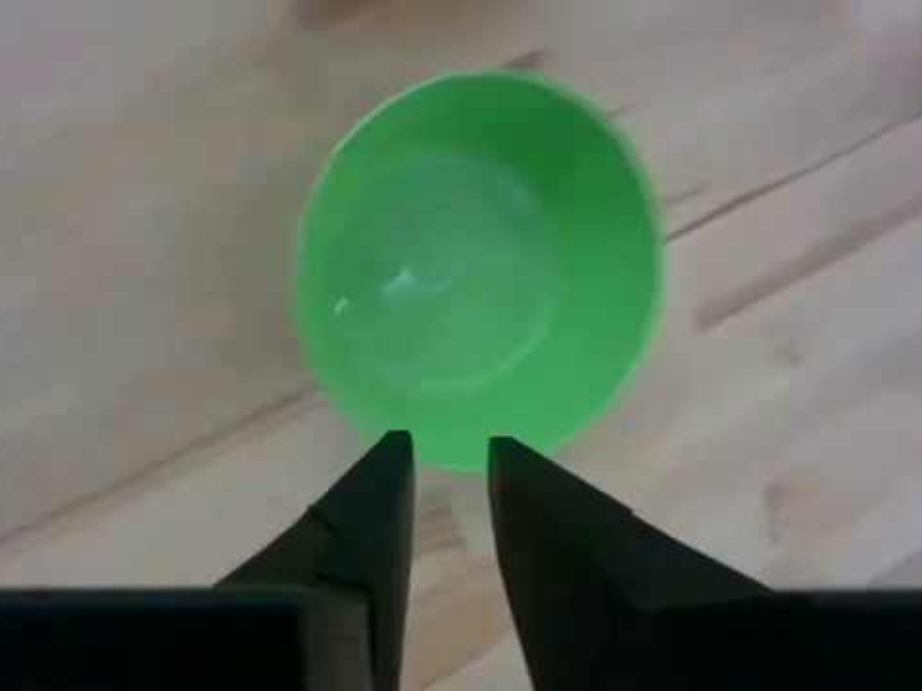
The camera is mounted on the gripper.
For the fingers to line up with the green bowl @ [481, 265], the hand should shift 0.021 metres right.
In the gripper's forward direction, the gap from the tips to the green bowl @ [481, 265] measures 0.128 metres.
